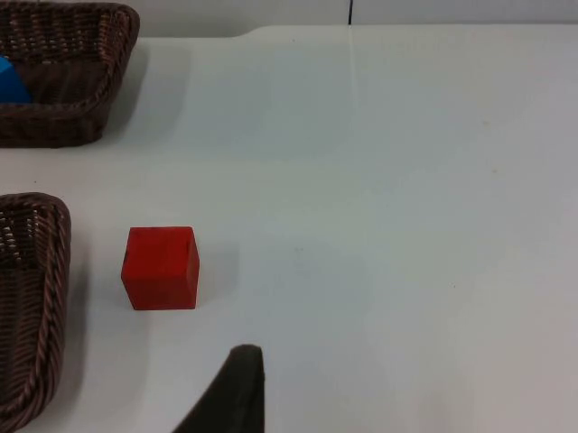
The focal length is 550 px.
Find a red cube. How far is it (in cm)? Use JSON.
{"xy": [159, 275], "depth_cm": 40.2}
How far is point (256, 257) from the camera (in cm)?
47.5
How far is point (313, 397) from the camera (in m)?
0.393
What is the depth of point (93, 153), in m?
0.565
